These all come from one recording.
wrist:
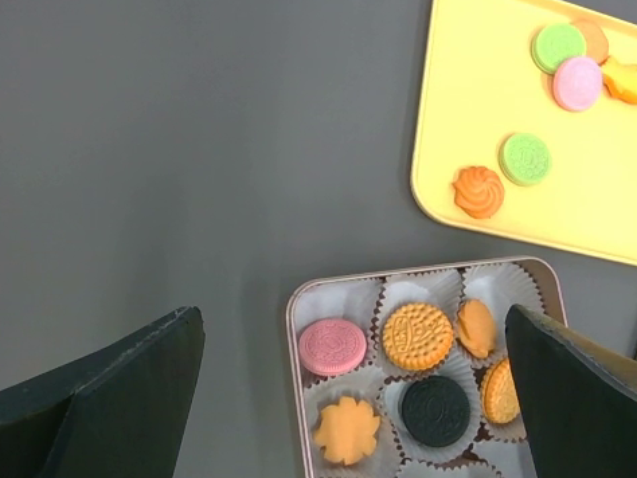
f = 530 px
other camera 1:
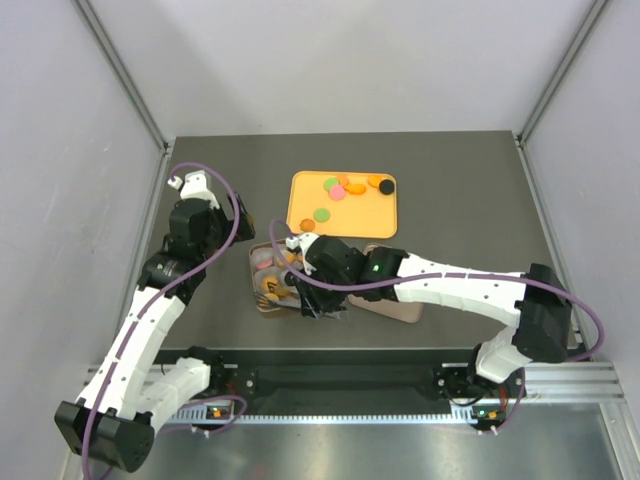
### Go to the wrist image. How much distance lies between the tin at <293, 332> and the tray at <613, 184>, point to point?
303 mm

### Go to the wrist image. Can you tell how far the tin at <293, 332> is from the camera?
331 mm

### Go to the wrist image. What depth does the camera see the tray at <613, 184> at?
431 mm

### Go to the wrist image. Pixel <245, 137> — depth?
381 mm

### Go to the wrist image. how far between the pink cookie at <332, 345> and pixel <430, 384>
74 mm

